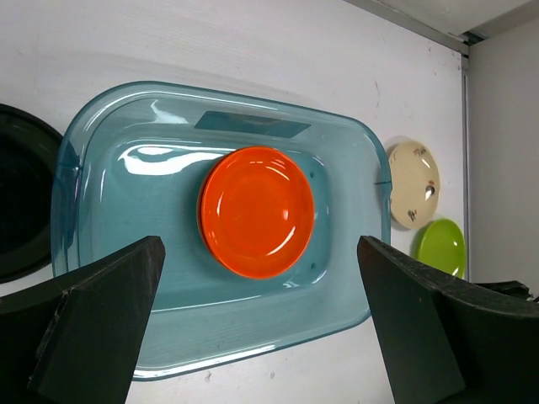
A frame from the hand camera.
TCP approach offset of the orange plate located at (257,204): 167 mm
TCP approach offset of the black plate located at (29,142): 140 mm
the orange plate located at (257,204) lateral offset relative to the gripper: 11 mm left
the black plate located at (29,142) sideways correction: 204 mm left
